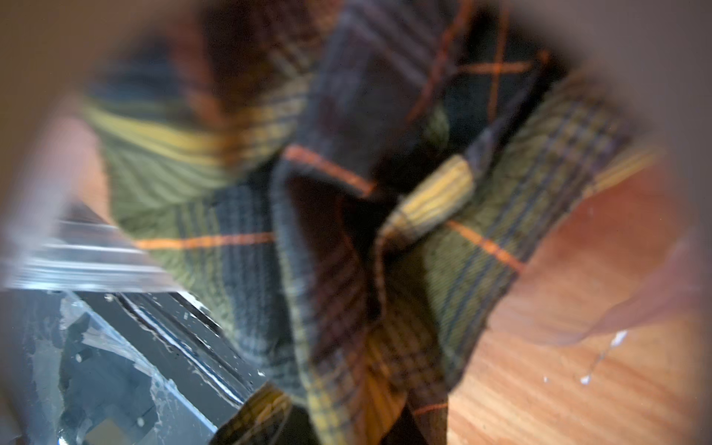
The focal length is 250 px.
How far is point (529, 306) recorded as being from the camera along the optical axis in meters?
0.166

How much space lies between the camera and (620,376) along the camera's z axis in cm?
15.5

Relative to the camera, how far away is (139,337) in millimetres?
313

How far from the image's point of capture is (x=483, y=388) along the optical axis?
7.18 inches

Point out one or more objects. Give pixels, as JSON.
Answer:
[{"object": "folded shirt", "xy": [347, 231]}]

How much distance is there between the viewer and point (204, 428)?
0.294 m

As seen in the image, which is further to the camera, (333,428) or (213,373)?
(213,373)

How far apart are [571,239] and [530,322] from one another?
0.187 feet

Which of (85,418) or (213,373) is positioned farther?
(85,418)

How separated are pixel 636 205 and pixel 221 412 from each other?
39.8cm

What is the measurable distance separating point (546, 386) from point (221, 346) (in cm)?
28.9

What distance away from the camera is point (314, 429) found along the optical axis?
5.7cm

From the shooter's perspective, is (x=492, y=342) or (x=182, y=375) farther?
(x=182, y=375)

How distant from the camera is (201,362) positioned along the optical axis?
28.1cm

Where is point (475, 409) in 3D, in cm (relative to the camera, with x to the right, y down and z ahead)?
(9.4, 13.3, 18.6)

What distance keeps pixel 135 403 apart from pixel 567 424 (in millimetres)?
478

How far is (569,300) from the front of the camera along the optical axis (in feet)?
0.520

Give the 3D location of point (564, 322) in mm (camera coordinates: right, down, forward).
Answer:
(139, 63, 161)
